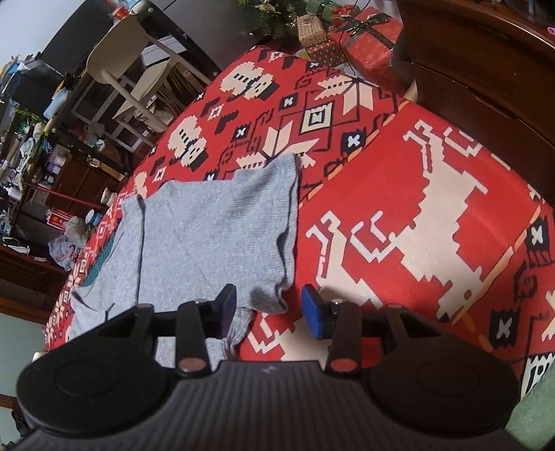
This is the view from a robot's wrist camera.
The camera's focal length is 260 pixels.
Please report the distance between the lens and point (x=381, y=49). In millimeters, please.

581 mm

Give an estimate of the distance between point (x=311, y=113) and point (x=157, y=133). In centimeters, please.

172.4 cm

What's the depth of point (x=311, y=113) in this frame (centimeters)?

24.2 cm

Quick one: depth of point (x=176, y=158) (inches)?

14.1 in

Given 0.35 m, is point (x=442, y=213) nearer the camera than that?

Yep

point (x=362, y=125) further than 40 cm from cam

Nope

